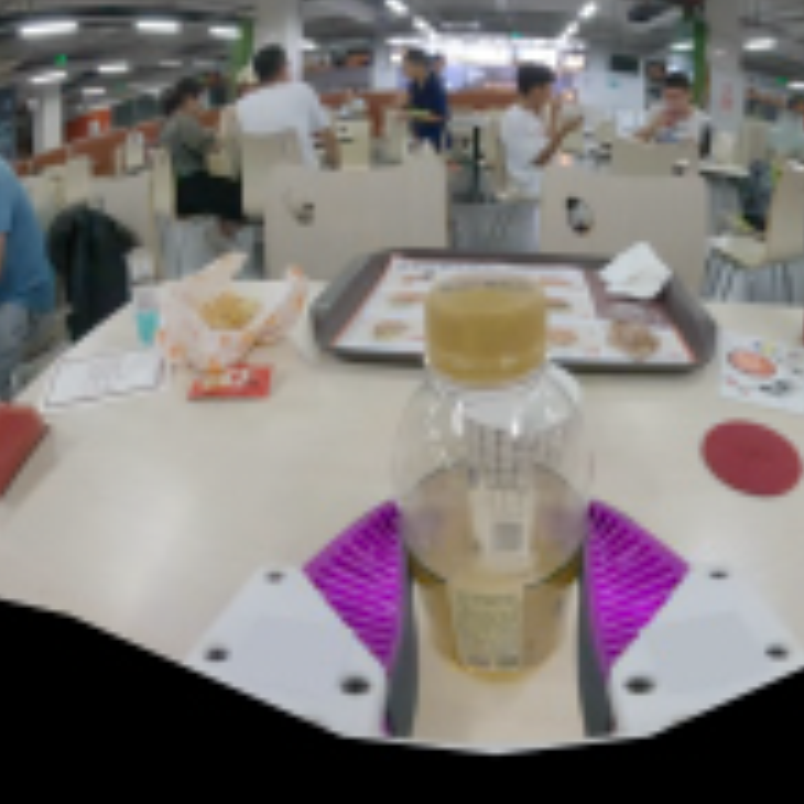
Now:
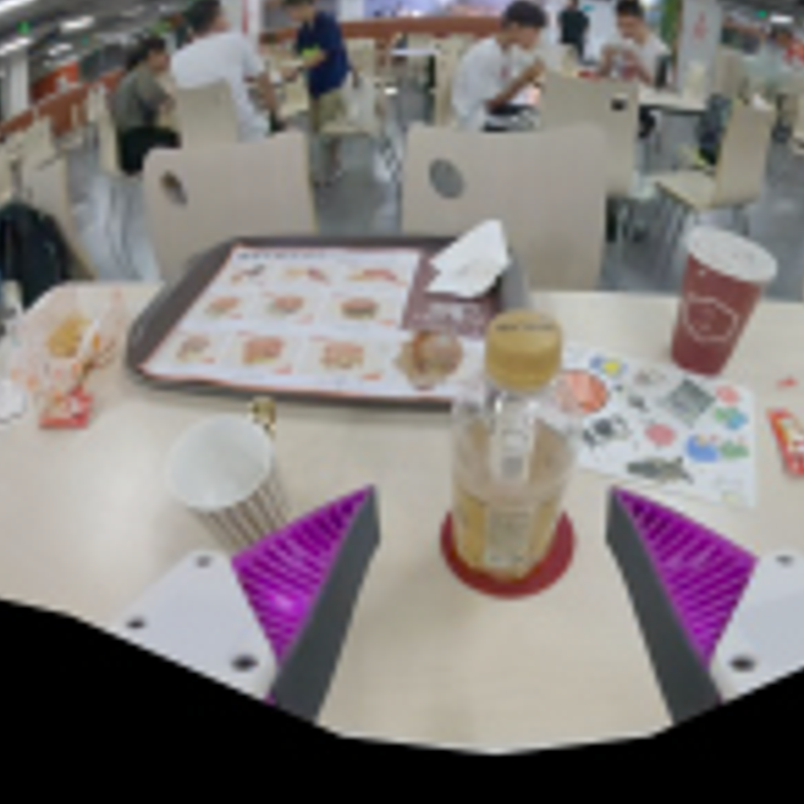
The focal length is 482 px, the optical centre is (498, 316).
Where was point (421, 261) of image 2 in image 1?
[586, 275]
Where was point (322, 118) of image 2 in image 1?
hidden
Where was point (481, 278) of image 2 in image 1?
[650, 284]
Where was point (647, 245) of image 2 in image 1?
hidden
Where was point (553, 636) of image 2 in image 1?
out of view
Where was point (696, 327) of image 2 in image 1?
out of view
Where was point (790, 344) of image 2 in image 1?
out of view
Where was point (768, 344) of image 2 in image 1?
out of view
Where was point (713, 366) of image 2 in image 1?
out of view
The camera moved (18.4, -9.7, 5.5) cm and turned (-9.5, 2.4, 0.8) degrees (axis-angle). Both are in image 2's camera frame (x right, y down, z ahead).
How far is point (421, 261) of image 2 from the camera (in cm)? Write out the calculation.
Match in image 1: (586, 275)
Lens distortion: small
Without the rotation = (586, 275) rotated by (9.5, -2.4, -0.8) degrees = (566, 192)
Parallax in x = 566 - 421 = 145 px
Pixels from centre = 566 - 498 = 68 px
Depth = (focal length · move right - pixels from centre · move ahead) / parallax = (482 · 18.4 - 68 · 5.5) / 145 = (8868.8 - 374) / 145 = 8494.8 / 145 = 58.6 cm
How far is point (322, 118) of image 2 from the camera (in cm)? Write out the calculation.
Match in image 1: hidden, so can't triangulate
Depth ≈ 259.2 cm
